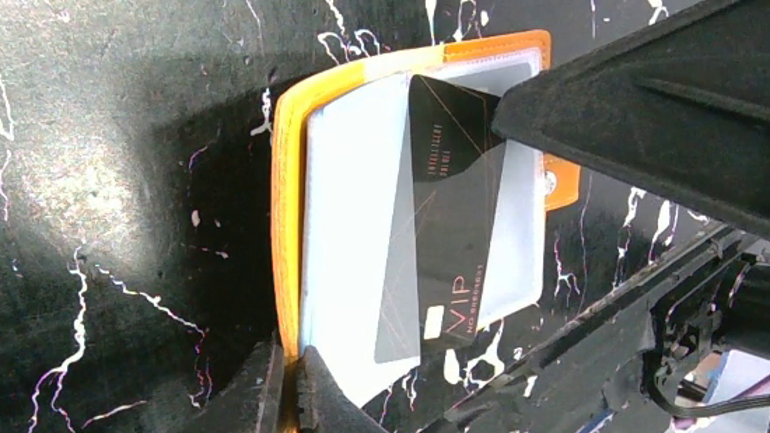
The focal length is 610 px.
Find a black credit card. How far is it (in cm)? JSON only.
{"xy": [458, 150], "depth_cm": 17.9}
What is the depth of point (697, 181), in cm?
14.5
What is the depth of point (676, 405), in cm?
39.9
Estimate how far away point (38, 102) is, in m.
0.122
